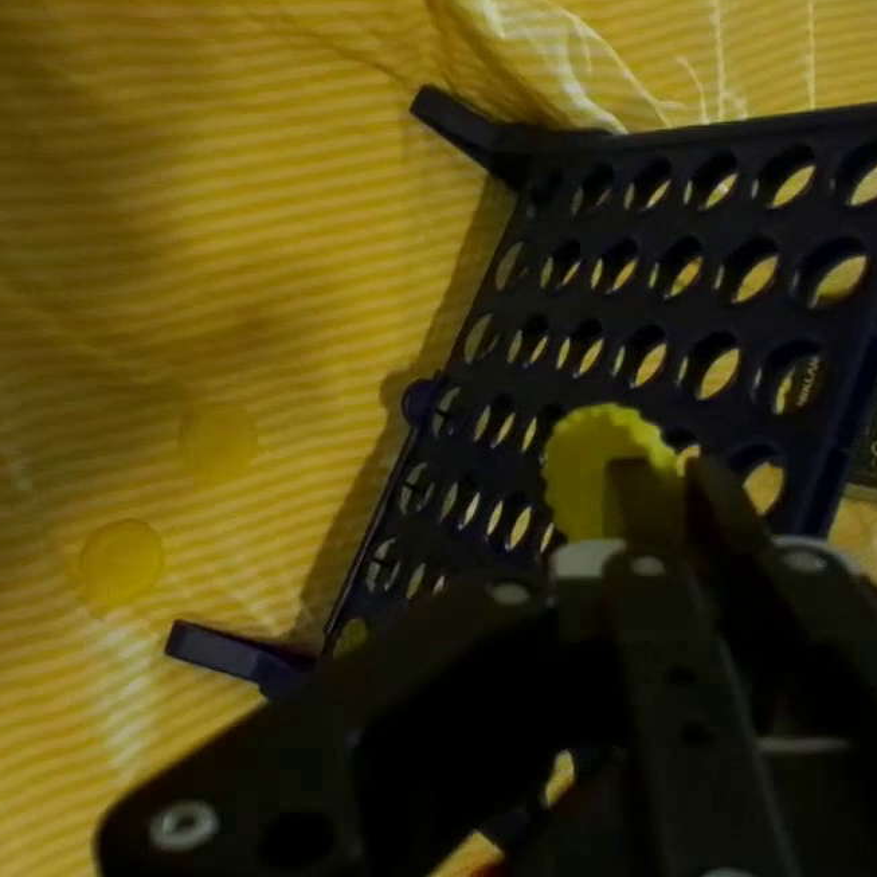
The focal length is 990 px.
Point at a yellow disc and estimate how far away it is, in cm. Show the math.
Location: (121, 563)
Edge pixels: (120, 521), (120, 605)
Size in pixels = 605 - 521 = 84 px
Real size ~ 3.5 cm
Depth = focal length * real size / size in pixels = 990 * 3.5 / 84 = 41.2 cm
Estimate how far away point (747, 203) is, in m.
0.336
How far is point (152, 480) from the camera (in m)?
0.404
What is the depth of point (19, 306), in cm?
36.4
